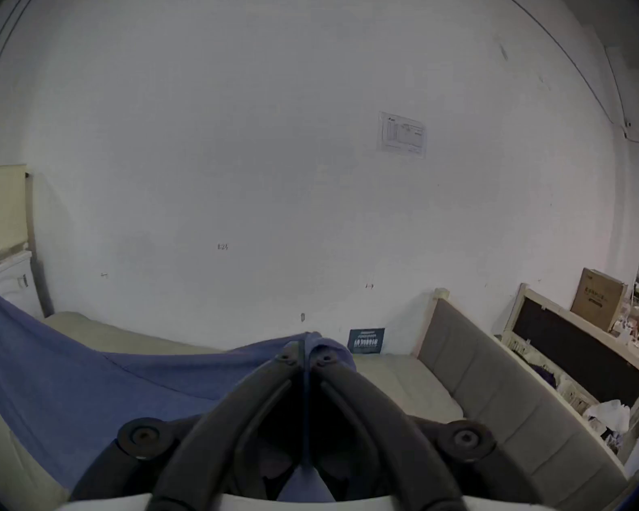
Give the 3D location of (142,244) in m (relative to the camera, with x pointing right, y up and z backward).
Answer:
(-0.742, 0.038, -0.779)

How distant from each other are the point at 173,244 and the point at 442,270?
119.1 cm

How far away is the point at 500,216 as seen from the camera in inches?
37.99

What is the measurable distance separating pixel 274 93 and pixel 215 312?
36.02 inches

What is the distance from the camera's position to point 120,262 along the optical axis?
2.564 ft

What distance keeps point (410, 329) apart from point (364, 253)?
0.485 metres

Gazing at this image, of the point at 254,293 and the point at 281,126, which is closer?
the point at 281,126

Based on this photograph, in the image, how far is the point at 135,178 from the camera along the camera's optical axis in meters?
0.699

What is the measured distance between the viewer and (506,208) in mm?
959

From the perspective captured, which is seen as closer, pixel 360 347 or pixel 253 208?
pixel 253 208

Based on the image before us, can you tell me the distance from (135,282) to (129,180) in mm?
452

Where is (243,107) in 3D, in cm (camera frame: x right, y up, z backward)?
(-27.8, 54.2, -69.4)

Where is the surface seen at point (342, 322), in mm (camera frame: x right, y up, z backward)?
(103, -299, -995)

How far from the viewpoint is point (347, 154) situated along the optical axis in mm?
798

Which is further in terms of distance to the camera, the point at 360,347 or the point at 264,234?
the point at 360,347

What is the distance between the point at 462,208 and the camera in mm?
921

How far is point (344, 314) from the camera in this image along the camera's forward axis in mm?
985

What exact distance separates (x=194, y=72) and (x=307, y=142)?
1.832ft

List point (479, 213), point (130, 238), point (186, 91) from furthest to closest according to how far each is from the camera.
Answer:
point (479, 213) > point (130, 238) > point (186, 91)

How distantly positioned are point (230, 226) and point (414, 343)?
104.3 cm

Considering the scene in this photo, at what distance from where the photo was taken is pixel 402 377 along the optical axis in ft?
2.790

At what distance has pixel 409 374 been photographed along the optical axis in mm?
871

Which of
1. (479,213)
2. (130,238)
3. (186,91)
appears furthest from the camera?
(479,213)
